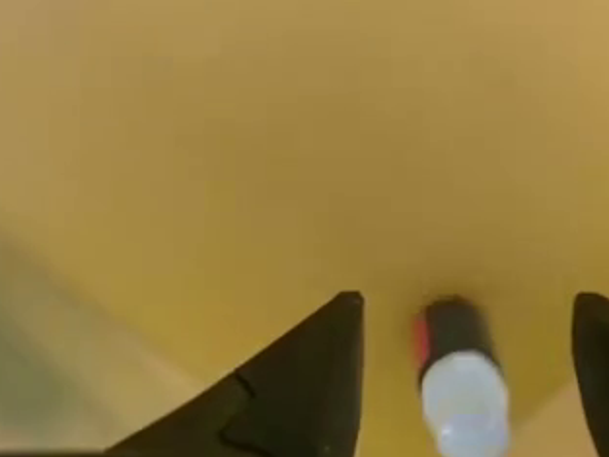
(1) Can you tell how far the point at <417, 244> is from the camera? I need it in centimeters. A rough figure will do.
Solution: 15
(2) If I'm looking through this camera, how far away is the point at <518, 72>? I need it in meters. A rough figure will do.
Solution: 0.13
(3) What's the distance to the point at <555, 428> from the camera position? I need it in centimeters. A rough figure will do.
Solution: 16
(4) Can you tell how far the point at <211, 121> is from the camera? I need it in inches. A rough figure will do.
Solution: 6
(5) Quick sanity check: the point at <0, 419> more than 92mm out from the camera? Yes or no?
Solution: yes
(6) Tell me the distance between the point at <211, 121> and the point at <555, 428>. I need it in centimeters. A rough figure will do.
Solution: 12
